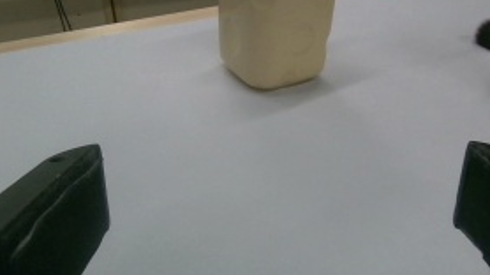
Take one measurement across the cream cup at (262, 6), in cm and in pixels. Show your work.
Actual span ≈ 9.5 cm
Edge pixels: (219, 6), (334, 6)
Span in pixels = 334 − 219 = 115 px
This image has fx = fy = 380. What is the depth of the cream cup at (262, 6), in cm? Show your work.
Depth = focal length × actual span / span in pixels = 380 × 9.5 / 115 = 31.4 cm
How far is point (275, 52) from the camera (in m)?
0.310
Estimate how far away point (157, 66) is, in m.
0.374
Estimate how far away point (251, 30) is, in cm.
30.2
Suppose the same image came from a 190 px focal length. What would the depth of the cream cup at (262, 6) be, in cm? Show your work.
Depth = focal length × actual span / span in pixels = 190 × 9.5 / 115 = 15.7 cm
